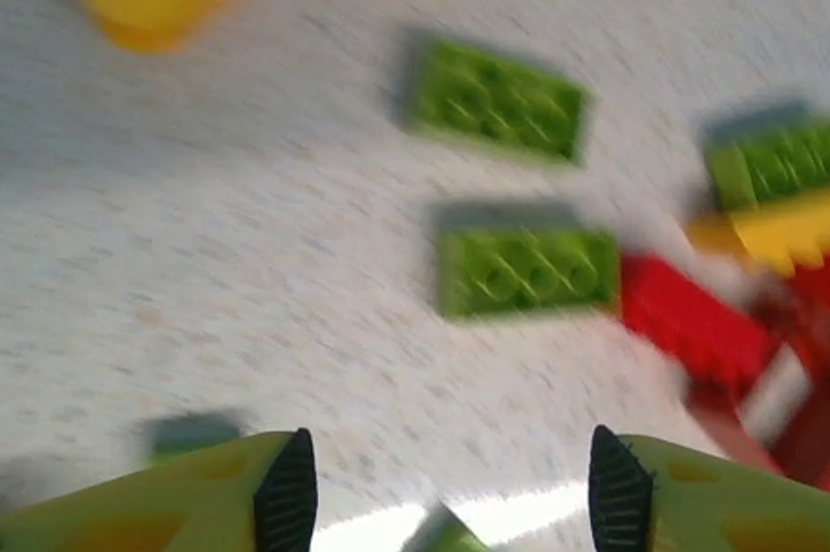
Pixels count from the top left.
How wide is the long green brick at column 478, row 97, for grasping purposes in millimetres?
=> 31 millimeters
